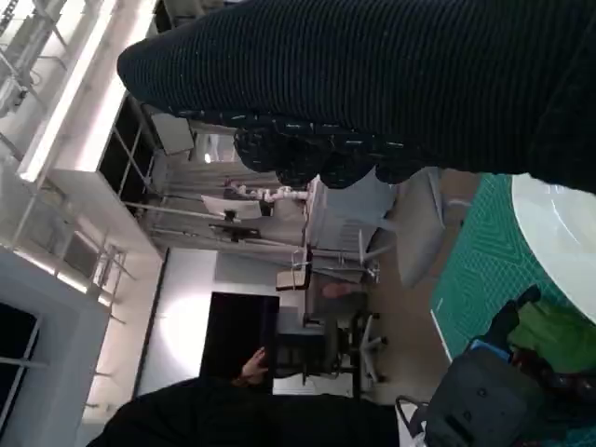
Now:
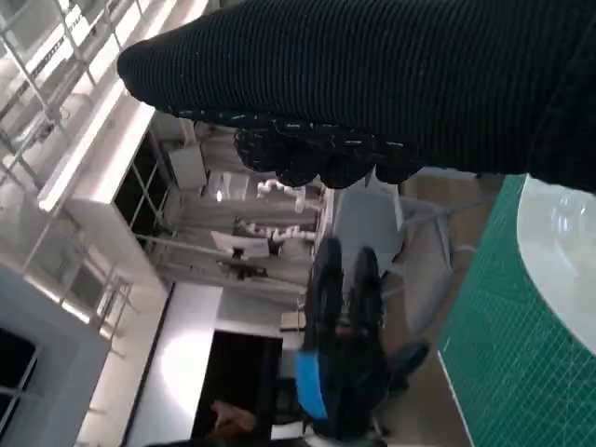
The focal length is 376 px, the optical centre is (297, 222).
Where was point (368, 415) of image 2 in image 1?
moved
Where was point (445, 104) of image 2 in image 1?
on the gripper
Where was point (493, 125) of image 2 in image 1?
on the gripper
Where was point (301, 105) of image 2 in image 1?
on the gripper
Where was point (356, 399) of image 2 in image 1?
moved
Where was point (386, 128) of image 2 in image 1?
on the gripper
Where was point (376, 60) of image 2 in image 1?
on the gripper
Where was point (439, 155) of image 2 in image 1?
on the gripper
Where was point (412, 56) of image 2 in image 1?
on the gripper
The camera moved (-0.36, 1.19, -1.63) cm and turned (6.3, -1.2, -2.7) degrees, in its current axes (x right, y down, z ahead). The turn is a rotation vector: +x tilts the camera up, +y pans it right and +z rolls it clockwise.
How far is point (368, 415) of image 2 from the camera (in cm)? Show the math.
Match in image 1: it moved, so can't triangulate
Depth ≈ 22.8 cm
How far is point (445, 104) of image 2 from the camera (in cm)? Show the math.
Match in image 1: it moves with the camera, so can't triangulate
Depth ≈ 6.0 cm
